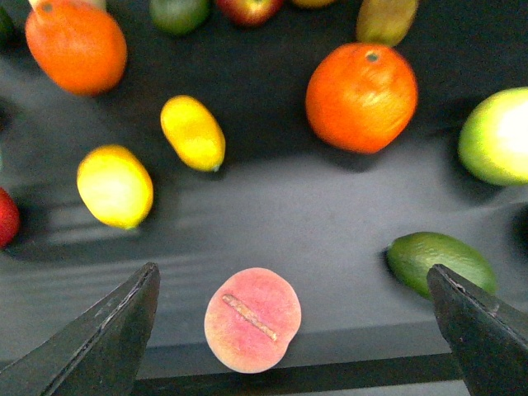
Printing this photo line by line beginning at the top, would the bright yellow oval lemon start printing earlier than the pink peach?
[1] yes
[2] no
[1] yes
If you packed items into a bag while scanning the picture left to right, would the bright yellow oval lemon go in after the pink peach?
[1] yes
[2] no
[2] no
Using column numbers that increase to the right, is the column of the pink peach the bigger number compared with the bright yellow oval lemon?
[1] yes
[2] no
[1] yes
